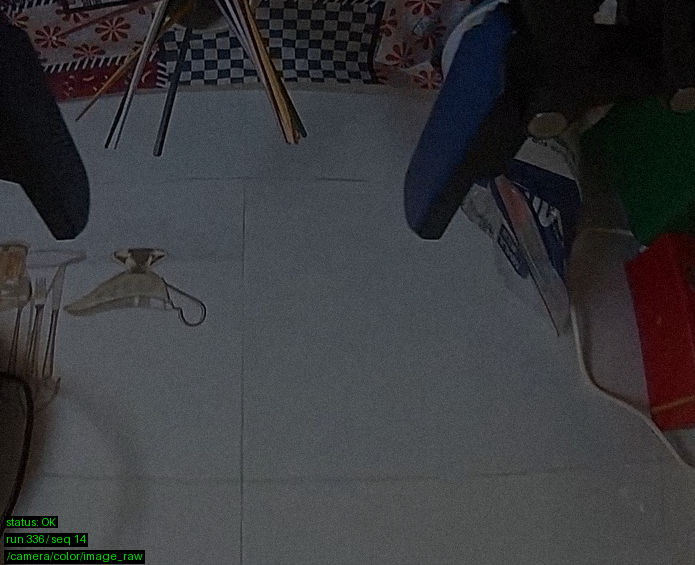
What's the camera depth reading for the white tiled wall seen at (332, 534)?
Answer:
Maybe 399 mm.
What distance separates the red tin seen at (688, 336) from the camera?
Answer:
It's 445 mm away.
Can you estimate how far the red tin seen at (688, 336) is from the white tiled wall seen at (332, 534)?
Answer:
That's roughly 392 mm.
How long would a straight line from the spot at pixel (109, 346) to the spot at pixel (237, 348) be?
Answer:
Looks like 116 mm.
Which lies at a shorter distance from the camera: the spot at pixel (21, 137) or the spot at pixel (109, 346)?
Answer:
The spot at pixel (21, 137) is closest.
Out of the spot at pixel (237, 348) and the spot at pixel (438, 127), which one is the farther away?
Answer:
The spot at pixel (237, 348) lies farther out.
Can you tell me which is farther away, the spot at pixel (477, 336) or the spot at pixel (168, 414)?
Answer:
The more distant is the spot at pixel (477, 336).
